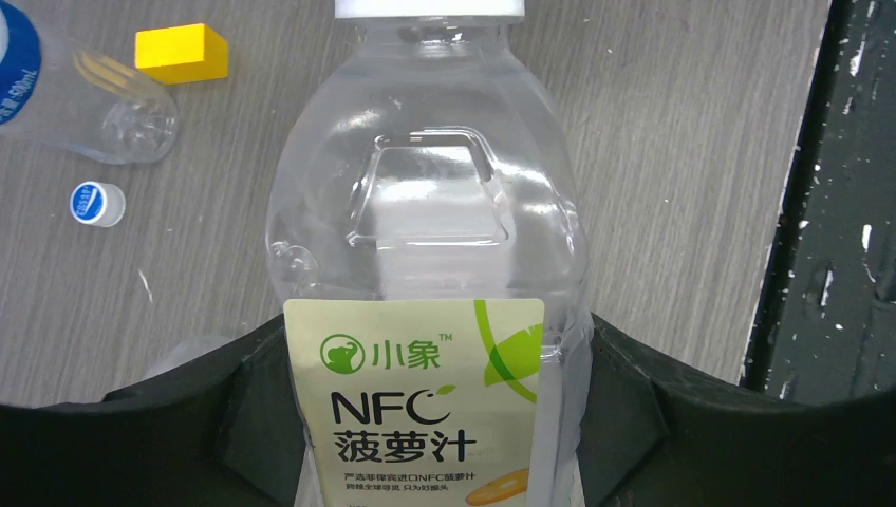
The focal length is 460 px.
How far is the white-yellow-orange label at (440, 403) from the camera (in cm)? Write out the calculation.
Real size: about 5.0 cm
Endpoints: (300, 403), (535, 403)
Apparent size = 535 - 300 = 235 px
Depth = focal length * real size / apparent size = 460 * 5.0 / 235 = 9.8 cm
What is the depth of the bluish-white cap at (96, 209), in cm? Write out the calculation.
Real size: about 2.9 cm
Endpoints: (93, 225), (101, 183)
Apparent size = sqrt((101 - 93)^2 + (225 - 183)^2) = 43 px
Depth = focal length * real size / apparent size = 460 * 2.9 / 43 = 31.0 cm
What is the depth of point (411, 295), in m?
0.087
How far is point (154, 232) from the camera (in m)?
0.312
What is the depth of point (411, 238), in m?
0.086
